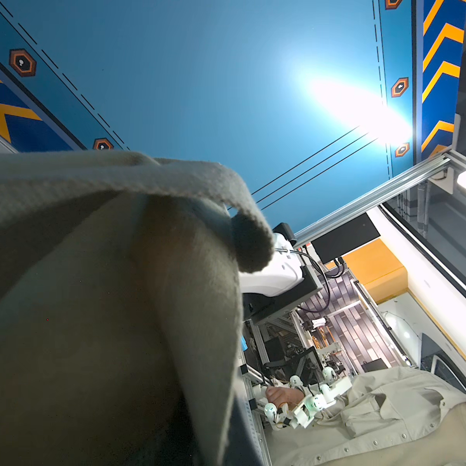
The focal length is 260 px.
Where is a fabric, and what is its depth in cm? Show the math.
Location: (397, 403)
Endpoints: (267, 439), (457, 389)
Span in pixels = sqrt((457 - 267)^2 + (439 - 389)^2) = 196 px
Real span: about 60.8 cm
Distance from the camera = focal length * real span / span in pixels = 260 * 60.8 / 196 = 80.7 cm
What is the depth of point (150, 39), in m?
0.500
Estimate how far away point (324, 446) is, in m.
0.842
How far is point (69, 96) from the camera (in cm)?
54.3
